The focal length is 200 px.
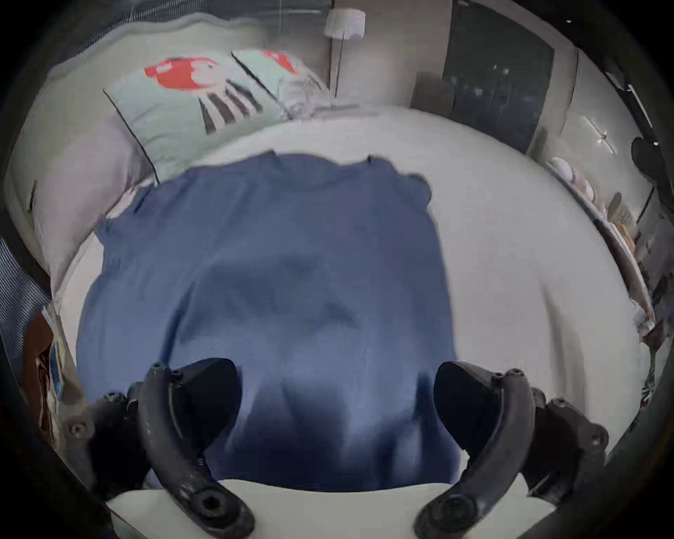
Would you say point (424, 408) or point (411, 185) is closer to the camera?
point (424, 408)

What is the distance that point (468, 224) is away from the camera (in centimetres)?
20.3

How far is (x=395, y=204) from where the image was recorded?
180mm

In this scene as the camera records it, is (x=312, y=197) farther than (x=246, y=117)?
No

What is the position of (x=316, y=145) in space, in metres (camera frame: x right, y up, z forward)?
(-0.038, 0.231, 0.325)

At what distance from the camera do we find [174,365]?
9.1 centimetres

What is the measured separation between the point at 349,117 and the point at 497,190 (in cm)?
48.4

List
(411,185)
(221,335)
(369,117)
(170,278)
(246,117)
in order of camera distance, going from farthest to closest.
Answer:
(369,117) > (246,117) > (411,185) > (170,278) > (221,335)

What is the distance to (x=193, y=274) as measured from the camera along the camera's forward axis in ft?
0.42

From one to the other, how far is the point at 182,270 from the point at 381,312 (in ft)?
0.53

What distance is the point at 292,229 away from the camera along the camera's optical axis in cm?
15.5

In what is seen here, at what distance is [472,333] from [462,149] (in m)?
0.53

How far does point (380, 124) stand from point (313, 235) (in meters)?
0.53

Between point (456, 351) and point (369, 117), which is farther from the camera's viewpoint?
point (369, 117)

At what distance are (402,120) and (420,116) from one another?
270 millimetres

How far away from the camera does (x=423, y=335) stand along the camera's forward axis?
11.2 centimetres

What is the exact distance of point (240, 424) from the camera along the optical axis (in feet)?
0.26

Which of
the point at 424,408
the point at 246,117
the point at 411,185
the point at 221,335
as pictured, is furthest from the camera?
the point at 246,117

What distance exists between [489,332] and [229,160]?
434 millimetres

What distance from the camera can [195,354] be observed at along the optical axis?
0.10 meters

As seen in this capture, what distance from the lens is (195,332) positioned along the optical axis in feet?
0.36

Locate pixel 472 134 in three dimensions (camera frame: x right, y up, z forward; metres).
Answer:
(0.642, 0.641, 0.661)

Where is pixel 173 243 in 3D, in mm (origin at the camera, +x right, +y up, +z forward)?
(-169, 27, 160)
